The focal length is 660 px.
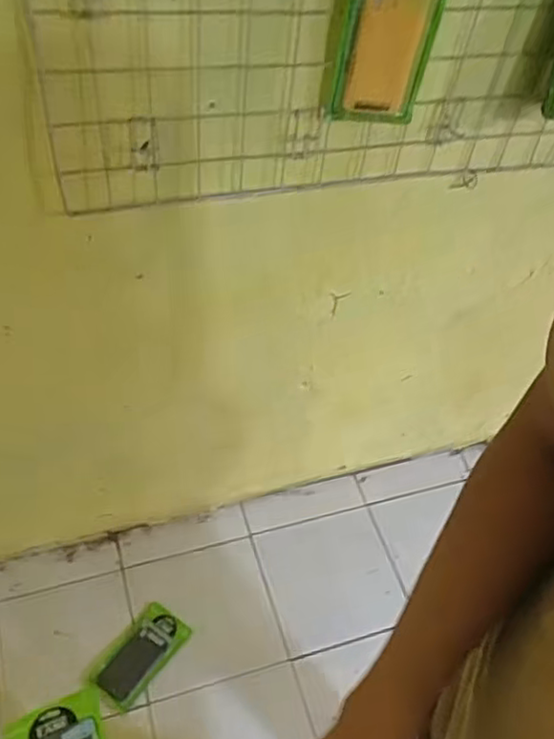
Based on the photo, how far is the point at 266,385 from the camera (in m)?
1.262

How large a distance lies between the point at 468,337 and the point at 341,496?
500 mm

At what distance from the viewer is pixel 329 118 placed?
0.863 meters

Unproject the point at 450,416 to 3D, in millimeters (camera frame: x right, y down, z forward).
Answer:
(400, 109, 1518)

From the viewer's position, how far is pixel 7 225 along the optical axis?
848mm

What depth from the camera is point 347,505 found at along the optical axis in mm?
1561

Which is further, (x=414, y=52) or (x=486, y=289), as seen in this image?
(x=486, y=289)

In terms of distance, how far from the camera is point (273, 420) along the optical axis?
1352mm

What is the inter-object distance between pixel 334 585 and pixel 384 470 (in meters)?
0.320

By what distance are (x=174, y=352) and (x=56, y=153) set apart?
1.306ft

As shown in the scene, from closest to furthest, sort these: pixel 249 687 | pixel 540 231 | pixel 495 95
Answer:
pixel 495 95 → pixel 540 231 → pixel 249 687

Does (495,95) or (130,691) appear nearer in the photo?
(495,95)

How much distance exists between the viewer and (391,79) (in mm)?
819

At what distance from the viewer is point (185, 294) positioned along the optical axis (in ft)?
3.349

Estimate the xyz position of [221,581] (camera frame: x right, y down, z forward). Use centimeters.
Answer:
(-12.2, 46.5, 142.6)

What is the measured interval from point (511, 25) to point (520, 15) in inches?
0.52

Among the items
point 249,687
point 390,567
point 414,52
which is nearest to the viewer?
point 414,52

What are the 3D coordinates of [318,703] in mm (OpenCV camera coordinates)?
(82, 660, 1267)

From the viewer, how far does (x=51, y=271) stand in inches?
36.26

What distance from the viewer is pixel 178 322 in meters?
1.064

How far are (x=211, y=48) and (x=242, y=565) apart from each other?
105.4cm

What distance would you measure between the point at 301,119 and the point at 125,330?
41.3 cm

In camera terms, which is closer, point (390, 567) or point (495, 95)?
point (495, 95)
